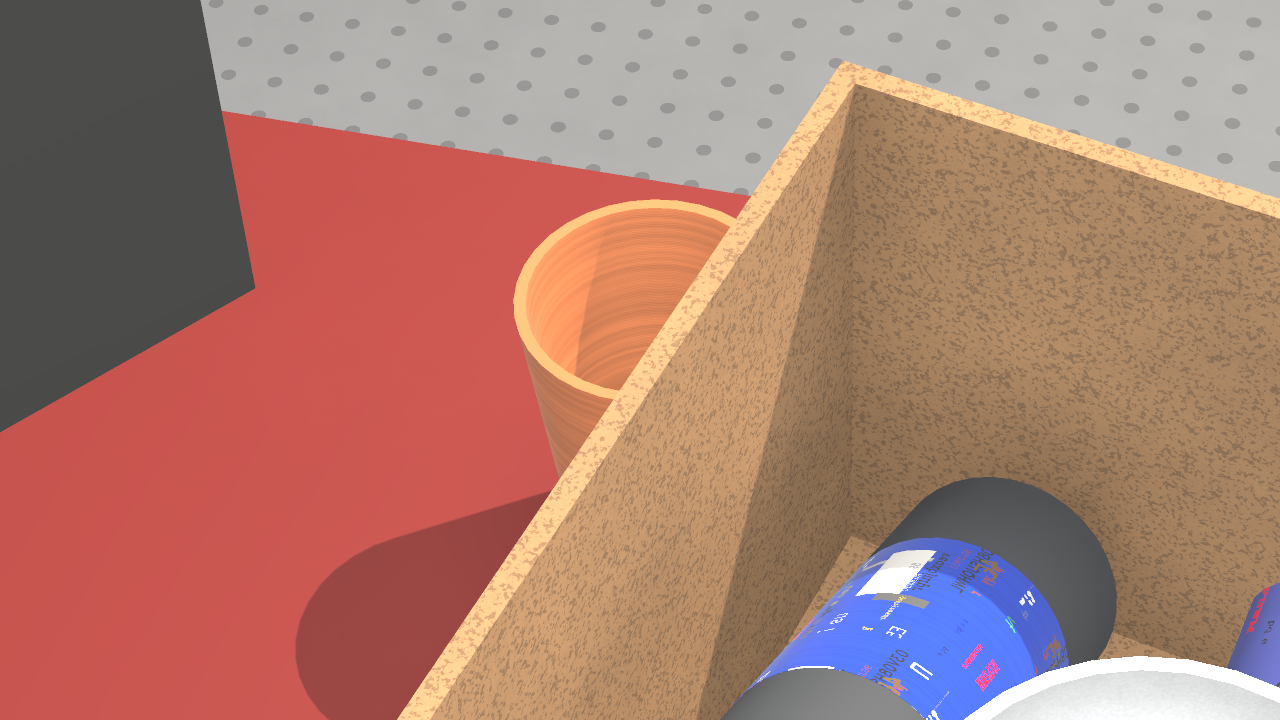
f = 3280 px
camera-to-spot at pixel column 863, row 544 distance - 87.9 cm
sensor-to-spot at pixel column 843, row 699 distance - 71.3 cm
3D dist the spot at pixel column 653, row 170 to the spot at pixel column 1152, row 483 - 110.1 cm
the spot at pixel column 653, row 170 camera distance - 189.1 cm
farthest of the spot at pixel column 839, row 603 and the spot at pixel column 1135, row 19 - The spot at pixel column 1135, row 19
Euclidean distance the spot at pixel column 843, row 699 to the spot at pixel column 863, row 544 - 16.8 cm
viewer distance to the spot at pixel column 225, row 177 - 71.9 cm
